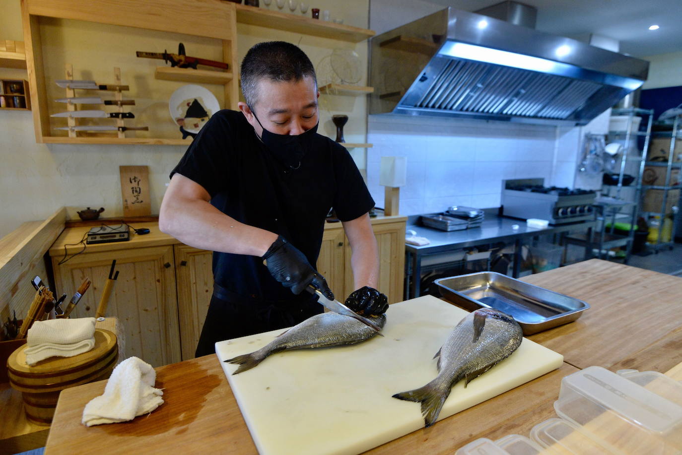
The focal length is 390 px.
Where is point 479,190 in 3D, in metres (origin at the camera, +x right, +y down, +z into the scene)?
(1.59, -0.43, 4.50)

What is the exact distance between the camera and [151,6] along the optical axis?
242 cm

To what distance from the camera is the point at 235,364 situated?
1.06 m

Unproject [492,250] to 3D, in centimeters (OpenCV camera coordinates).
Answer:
(140, 21, 362)

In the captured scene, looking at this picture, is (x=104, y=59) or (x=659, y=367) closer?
(x=659, y=367)

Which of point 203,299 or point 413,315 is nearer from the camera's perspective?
point 413,315

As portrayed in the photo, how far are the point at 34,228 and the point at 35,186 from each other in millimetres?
522

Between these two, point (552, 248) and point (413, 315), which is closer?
point (413, 315)

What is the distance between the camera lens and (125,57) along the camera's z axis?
2705 millimetres

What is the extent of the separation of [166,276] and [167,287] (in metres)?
0.08

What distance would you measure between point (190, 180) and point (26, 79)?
6.61ft

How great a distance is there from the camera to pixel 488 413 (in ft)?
3.03

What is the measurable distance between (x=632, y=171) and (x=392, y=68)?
5408 mm

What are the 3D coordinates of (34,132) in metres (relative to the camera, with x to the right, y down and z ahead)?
(-1.92, -0.59, 2.45)

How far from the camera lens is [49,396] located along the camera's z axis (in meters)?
1.04

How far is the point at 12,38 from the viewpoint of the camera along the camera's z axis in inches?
95.7

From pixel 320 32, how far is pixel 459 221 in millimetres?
2096

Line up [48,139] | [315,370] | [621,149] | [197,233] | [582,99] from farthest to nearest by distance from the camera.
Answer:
[621,149], [582,99], [48,139], [197,233], [315,370]

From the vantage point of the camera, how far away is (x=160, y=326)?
8.15 feet

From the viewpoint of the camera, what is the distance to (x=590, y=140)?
17.4 ft

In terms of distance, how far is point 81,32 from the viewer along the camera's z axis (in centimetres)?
256

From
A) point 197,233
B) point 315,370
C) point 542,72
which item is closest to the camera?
point 315,370

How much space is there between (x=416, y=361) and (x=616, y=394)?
1.51 feet
